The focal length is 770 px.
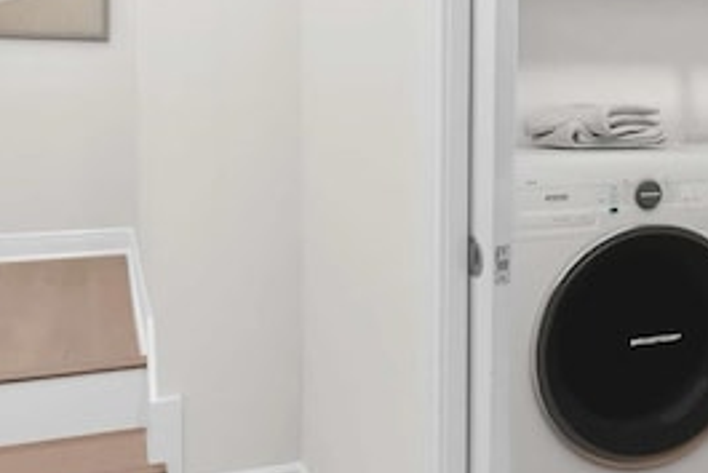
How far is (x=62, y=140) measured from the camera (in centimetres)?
357

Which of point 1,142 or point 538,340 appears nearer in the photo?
point 538,340

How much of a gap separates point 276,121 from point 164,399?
29.1 inches

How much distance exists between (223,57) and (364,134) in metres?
0.58

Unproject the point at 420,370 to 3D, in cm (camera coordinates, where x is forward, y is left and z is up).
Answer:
(129, -11, -20)

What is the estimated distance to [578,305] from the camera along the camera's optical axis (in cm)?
168

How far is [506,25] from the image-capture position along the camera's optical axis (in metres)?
1.09

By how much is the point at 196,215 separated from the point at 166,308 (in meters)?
0.24

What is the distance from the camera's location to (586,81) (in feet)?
7.21

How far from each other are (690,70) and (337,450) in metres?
1.53

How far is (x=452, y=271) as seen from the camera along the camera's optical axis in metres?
1.21

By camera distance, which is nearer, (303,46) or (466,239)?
(466,239)

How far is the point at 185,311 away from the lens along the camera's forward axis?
200 centimetres

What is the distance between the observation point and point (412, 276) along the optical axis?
132cm

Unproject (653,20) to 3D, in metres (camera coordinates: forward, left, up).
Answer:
(2.24, -0.91, 0.66)

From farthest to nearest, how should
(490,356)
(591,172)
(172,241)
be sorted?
(172,241)
(591,172)
(490,356)

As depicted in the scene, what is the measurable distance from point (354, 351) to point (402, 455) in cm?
29

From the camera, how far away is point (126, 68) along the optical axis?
3583 mm

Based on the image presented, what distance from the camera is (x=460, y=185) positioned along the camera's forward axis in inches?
46.6

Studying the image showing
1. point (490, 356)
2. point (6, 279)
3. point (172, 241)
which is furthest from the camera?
point (6, 279)

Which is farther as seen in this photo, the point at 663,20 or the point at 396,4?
the point at 663,20

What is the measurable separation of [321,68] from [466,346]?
825 mm

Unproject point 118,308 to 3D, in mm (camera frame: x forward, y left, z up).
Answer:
(2802, 814, -231)
